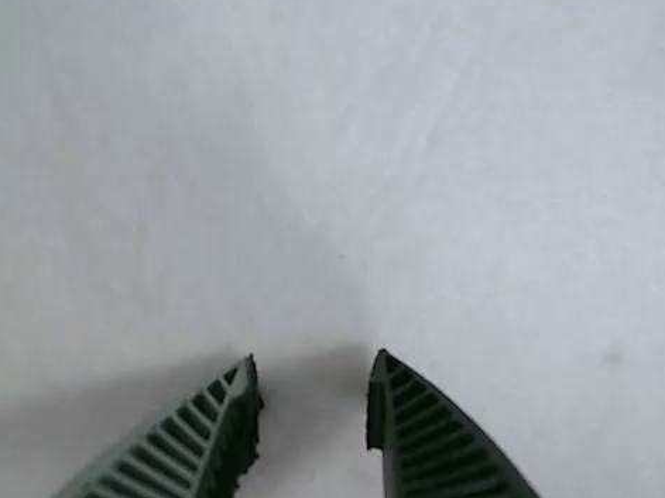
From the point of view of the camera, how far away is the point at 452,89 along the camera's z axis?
14.8 centimetres

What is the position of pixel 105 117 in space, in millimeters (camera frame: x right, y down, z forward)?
(-48, -28, 131)

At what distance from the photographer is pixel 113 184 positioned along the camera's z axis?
13.1 centimetres

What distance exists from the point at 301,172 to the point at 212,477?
6.8 centimetres

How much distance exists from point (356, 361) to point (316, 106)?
0.187 feet

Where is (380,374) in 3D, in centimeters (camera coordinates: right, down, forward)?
(0.9, 2.4, 12.0)

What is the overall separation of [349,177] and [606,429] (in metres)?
0.085

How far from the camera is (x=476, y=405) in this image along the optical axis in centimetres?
14.6

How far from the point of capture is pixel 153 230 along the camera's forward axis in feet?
0.435

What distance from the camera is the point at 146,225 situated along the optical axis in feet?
0.435

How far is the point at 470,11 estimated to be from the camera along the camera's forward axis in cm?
14.9

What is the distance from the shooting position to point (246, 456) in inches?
4.79

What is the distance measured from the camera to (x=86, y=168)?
0.130 m

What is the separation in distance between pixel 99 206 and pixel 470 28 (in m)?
0.092

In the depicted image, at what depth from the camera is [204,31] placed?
13.7 centimetres

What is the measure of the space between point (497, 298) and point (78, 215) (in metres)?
0.094

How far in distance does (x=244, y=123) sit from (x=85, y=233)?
4.1cm

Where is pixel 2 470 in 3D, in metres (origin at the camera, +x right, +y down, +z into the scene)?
(-0.066, 0.044, 0.124)
